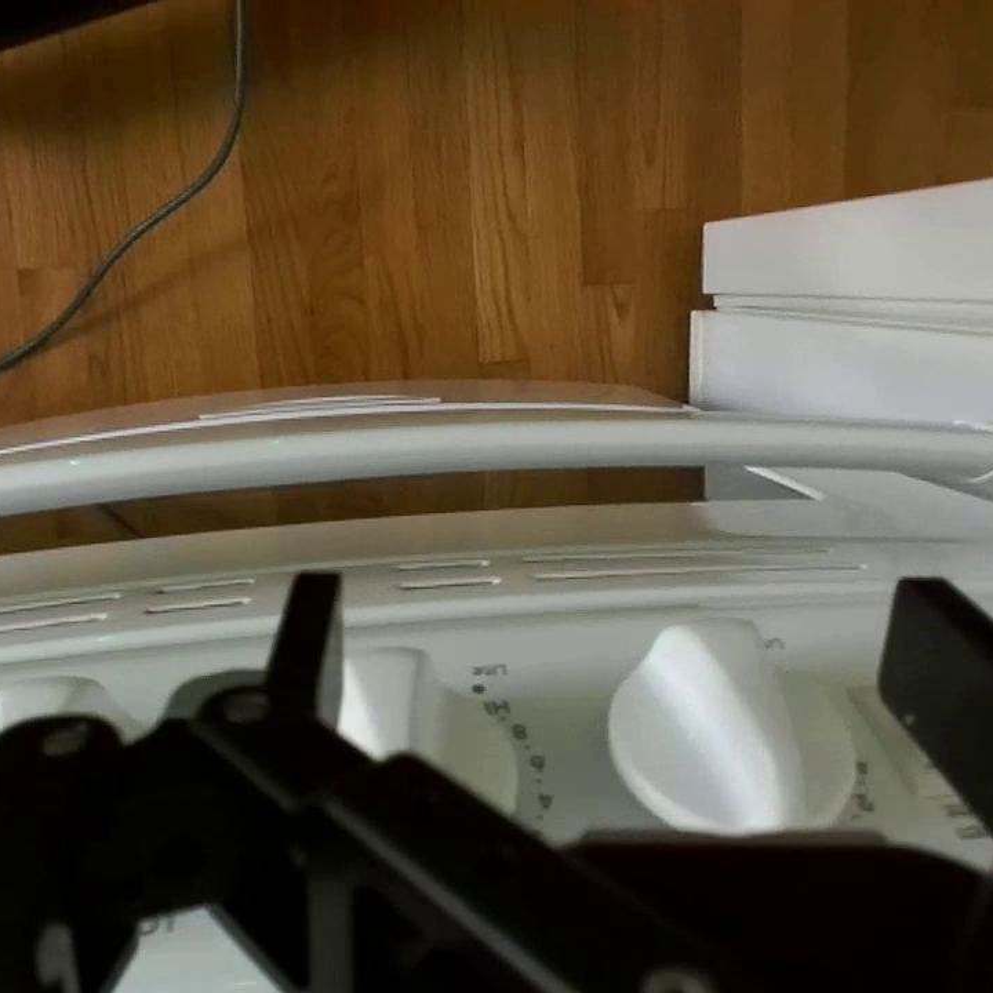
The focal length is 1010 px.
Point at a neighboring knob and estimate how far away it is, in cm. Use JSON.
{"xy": [432, 731], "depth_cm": 20.5}
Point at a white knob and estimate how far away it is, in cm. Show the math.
Location: (728, 724)
Endpoints: (608, 726), (851, 726)
Span in the image = 851 - 608 = 243 px
True span ≈ 5.1 cm
Distance from the camera = focal length * true span / span in the image = 1010 * 5.1 / 243 = 21.2 cm
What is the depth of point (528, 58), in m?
1.03
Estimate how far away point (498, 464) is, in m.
0.30
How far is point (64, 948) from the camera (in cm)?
8.2
